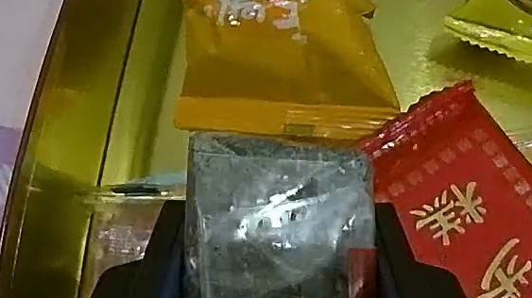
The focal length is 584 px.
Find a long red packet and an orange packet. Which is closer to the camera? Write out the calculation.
Long red packet: pixel (518, 258), depth: about 11.9 cm
Orange packet: pixel (273, 41), depth: about 15.6 cm
Compare the depths: 11.9 < 15.6
Answer: long red packet
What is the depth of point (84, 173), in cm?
15.3
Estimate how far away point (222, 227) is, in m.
0.101
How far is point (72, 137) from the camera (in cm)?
14.8
